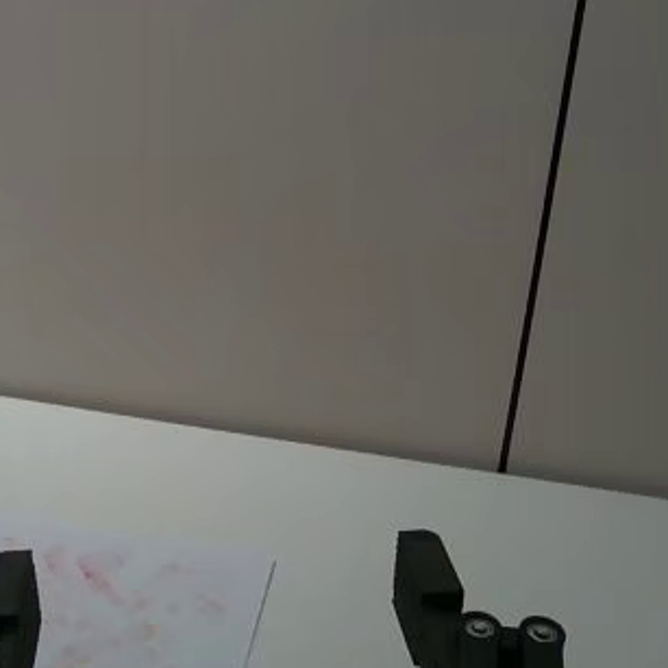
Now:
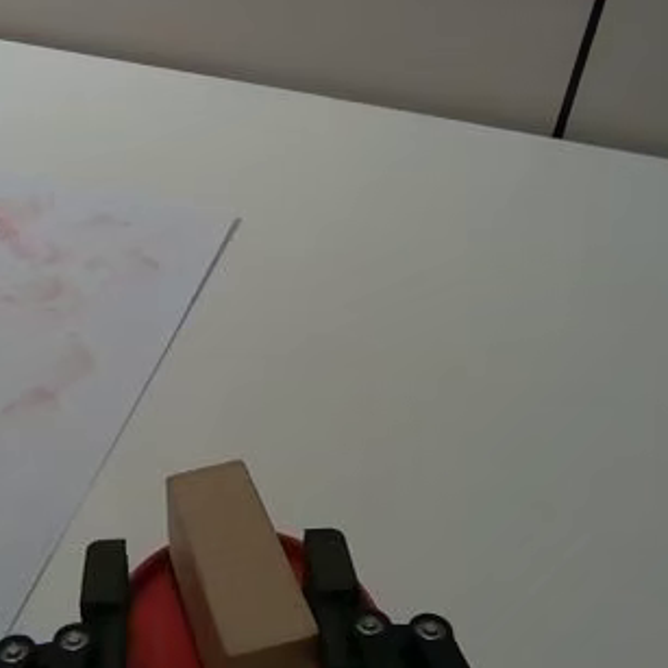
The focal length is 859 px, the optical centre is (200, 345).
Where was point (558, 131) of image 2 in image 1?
[501, 467]
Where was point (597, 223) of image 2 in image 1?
[542, 548]
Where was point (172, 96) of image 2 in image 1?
[203, 452]
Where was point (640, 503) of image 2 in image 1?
out of view
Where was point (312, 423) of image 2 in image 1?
out of view
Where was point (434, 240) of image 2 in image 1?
hidden
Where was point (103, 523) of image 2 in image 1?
out of view
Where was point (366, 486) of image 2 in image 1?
out of view
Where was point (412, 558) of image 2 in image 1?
out of view
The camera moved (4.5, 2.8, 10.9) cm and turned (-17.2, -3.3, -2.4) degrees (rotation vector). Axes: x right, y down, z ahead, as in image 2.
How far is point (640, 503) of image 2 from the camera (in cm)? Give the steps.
Same point in image 1: out of view, so can't triangulate
Depth ≈ 22.8 cm
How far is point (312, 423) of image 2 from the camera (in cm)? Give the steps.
Same point in image 1: out of view, so can't triangulate
Depth ≈ 24.6 cm
